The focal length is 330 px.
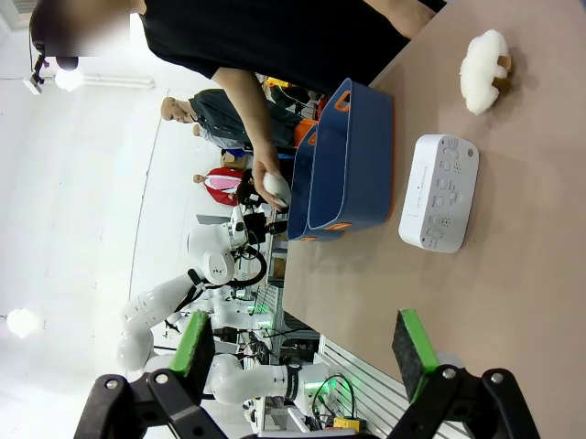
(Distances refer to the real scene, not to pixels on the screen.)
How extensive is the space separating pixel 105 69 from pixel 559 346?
5.497 m

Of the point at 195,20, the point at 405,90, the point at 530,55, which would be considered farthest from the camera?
the point at 195,20

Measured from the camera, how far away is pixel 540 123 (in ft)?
0.851

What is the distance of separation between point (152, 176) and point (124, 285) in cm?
165.9

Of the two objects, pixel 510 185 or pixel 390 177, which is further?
pixel 390 177

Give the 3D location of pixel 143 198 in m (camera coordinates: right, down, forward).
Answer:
(-2.200, -0.406, 4.516)

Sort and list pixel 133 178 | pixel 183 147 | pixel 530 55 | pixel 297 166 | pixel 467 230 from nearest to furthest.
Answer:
1. pixel 530 55
2. pixel 467 230
3. pixel 297 166
4. pixel 133 178
5. pixel 183 147

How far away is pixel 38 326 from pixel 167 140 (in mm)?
3428

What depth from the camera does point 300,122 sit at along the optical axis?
2.217m

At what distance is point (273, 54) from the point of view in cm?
70.8

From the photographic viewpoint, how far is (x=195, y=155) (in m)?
4.993

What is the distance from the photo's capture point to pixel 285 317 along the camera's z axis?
2.139 meters

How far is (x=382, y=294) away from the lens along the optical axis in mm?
549

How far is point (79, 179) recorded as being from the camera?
13.384 feet

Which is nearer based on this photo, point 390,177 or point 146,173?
point 390,177

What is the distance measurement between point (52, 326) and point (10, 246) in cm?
129.7

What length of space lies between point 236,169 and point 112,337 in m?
3.292

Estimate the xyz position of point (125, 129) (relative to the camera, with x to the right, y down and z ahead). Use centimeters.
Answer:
(-254.9, -146.4, 446.6)

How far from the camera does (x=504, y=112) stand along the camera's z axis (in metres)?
0.312

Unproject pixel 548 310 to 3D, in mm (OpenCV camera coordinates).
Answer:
(232, 77, 232)

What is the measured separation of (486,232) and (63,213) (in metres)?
5.009

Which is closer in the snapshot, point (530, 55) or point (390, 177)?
point (530, 55)

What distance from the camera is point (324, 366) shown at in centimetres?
107.5
